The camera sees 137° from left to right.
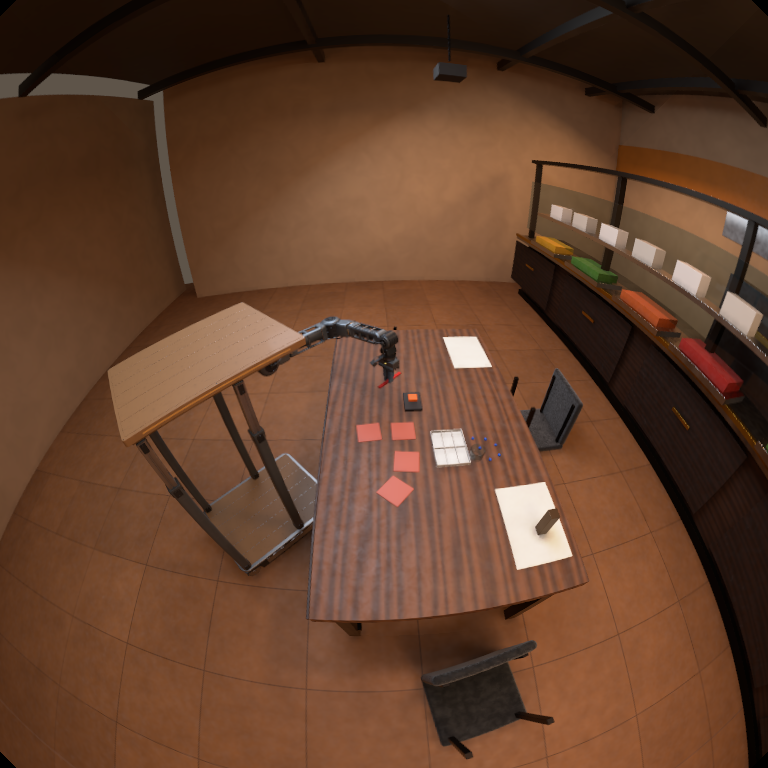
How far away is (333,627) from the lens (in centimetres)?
137.5

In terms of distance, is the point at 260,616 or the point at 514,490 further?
the point at 260,616

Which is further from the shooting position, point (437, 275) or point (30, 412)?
point (437, 275)

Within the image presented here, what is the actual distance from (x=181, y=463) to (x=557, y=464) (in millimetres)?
3031

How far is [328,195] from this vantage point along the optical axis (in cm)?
419.4

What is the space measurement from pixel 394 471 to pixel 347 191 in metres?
4.37

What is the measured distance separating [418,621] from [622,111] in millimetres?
7331

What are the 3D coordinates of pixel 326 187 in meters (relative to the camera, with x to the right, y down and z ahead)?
(-0.858, -2.932, 4.112)

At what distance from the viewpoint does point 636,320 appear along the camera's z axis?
2078mm

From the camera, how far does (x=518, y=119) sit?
339.5 centimetres

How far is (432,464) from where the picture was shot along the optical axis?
4.371ft

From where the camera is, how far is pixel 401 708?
1005 mm

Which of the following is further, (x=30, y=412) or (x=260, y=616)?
(x=30, y=412)

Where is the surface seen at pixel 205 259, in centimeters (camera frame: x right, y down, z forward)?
(-306.4, -213.7, 462.8)

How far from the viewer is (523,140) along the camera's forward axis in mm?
3614

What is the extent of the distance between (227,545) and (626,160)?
22.960 feet

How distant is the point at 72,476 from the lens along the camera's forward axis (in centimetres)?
196.5

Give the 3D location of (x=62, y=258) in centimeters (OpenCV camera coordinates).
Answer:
(-395.3, -154.3, 228.4)

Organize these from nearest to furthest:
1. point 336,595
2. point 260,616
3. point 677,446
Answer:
point 336,595 < point 260,616 < point 677,446

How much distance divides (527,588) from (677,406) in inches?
82.90

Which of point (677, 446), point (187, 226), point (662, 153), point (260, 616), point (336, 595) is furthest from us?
point (187, 226)

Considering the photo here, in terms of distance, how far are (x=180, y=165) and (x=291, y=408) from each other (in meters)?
4.49

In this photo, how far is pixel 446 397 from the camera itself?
65.70 inches
